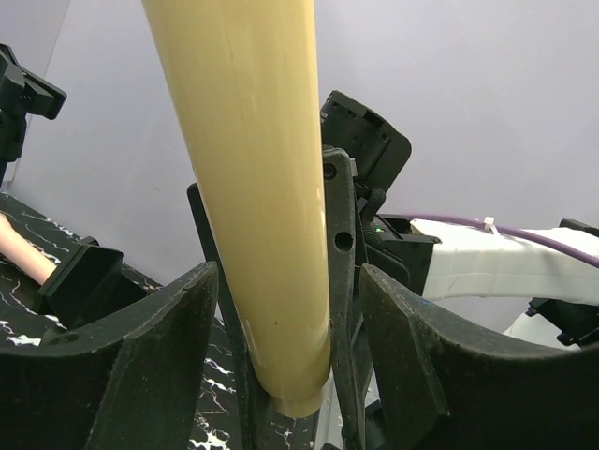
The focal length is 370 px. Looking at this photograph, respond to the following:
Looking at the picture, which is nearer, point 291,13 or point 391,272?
point 291,13

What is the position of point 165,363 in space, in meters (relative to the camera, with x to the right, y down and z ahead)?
(-0.031, 0.033, 0.089)

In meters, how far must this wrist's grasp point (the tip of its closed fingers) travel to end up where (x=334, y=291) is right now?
0.021

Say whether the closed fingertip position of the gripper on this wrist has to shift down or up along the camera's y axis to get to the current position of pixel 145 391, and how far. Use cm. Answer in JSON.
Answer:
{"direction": "down", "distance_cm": 1.7}

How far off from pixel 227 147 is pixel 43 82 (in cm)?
31.1

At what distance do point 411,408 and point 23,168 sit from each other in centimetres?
88.8

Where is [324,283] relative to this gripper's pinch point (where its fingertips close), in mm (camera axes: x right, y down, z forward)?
(12, -1, -36)

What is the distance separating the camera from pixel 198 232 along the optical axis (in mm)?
175

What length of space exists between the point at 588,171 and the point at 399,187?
0.932 ft

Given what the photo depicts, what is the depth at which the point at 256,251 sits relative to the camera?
0.096m

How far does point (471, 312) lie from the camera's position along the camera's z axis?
0.641 m

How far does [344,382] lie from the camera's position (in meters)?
0.133

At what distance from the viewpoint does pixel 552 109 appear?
21.40 inches

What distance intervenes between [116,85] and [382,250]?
629 millimetres

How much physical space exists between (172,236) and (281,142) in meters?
0.659

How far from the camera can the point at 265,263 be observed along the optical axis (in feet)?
0.324

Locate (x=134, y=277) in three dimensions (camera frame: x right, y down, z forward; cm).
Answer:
(-28.9, 8.9, 66.7)

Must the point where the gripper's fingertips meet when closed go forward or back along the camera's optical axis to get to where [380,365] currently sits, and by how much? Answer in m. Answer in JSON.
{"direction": "back", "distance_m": 0.034}

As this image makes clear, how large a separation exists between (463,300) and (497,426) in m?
0.649

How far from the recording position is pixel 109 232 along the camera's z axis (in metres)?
0.722

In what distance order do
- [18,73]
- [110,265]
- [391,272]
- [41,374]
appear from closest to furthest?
[41,374]
[110,265]
[391,272]
[18,73]

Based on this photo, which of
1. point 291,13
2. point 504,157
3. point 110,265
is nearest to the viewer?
point 291,13

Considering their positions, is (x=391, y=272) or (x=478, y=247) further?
(x=478, y=247)

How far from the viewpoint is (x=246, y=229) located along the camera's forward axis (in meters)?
0.093

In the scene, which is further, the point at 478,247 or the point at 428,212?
the point at 428,212

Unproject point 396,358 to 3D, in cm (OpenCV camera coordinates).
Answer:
(2.8, 3.5, 9.8)

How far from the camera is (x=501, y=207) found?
23.16 inches
